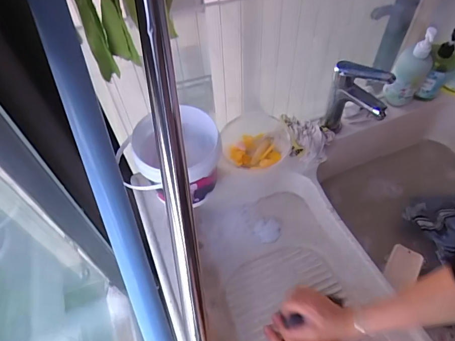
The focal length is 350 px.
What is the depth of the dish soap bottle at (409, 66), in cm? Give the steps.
Edges: (435, 28), (389, 104)
Real size ≈ 20.0 cm
Size in the image = √((435 − 389)² + (104 − 28)²) = 89 px
Depth = focal length × real size ÷ size in the image = 350 × 20.0 ÷ 89 = 78.7 cm
